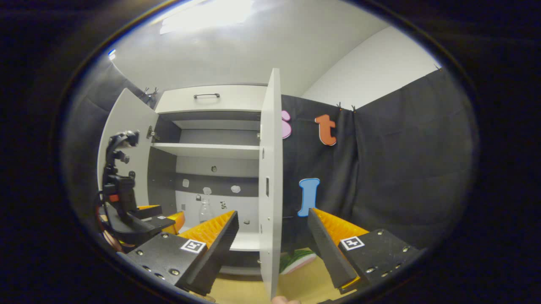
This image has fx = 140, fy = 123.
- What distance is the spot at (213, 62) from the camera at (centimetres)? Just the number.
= 147.8
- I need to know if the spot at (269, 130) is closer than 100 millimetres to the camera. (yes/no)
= no
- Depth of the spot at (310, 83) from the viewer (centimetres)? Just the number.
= 219.1
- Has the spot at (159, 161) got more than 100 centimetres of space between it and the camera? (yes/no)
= no
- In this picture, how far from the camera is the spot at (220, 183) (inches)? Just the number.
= 27.3
